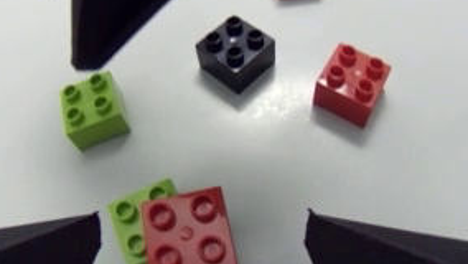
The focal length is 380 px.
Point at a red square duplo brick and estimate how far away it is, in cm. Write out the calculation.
Position in the image: (190, 251)
Edges: (146, 245), (230, 228)
Size in the image = sqrt((230 - 146)^2 + (245 - 228)^2) = 86 px
Actual size: about 3.1 cm
Distance from the camera = focal length * actual size / size in the image = 380 * 3.1 / 86 = 13.7 cm
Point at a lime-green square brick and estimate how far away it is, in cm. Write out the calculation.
Position in the image: (91, 103)
Edges: (82, 83), (102, 141)
Size in the image = sqrt((102 - 82)^2 + (141 - 83)^2) = 61 px
Actual size: about 3.4 cm
Distance from the camera = focal length * actual size / size in the image = 380 * 3.4 / 61 = 21.2 cm
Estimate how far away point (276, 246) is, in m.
0.159
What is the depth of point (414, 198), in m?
0.158
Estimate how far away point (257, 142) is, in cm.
18.7
